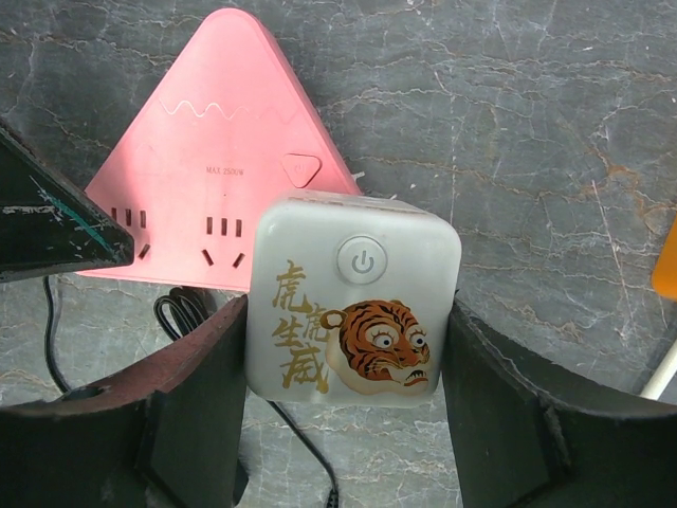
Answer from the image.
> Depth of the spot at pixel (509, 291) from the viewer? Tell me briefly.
Somewhere near 22.9 cm.
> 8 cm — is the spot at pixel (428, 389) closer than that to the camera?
no
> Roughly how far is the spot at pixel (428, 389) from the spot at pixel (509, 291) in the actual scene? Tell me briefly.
About 12.2 cm.
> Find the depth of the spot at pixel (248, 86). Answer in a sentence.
The depth is 18.4 cm.
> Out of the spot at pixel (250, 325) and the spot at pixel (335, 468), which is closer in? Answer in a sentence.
The spot at pixel (250, 325) is nearer the lens.
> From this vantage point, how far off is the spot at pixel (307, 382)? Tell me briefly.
Maybe 12.4 cm.
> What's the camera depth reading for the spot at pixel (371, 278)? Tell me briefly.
Approximately 12.1 cm.
